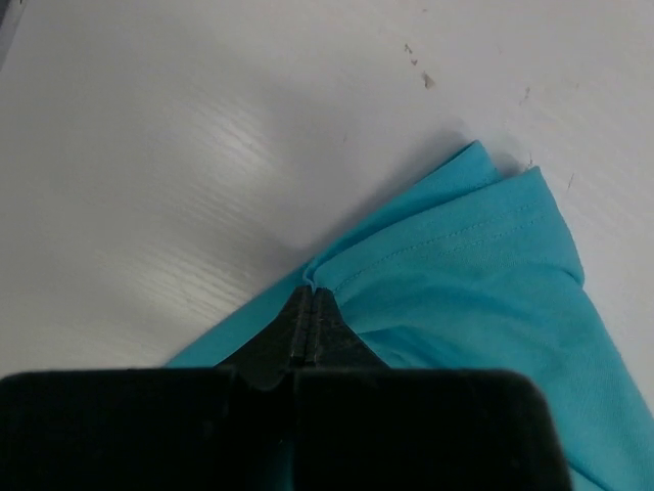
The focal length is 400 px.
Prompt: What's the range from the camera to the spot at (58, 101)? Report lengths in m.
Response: roughly 0.141 m

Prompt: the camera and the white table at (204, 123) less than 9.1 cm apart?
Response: no

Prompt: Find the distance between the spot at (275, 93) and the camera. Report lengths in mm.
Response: roughly 145 mm

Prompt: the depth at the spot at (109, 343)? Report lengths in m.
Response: roughly 0.166 m

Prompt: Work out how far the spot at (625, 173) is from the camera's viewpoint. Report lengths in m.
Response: roughly 0.161 m

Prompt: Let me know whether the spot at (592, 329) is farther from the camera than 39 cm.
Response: no

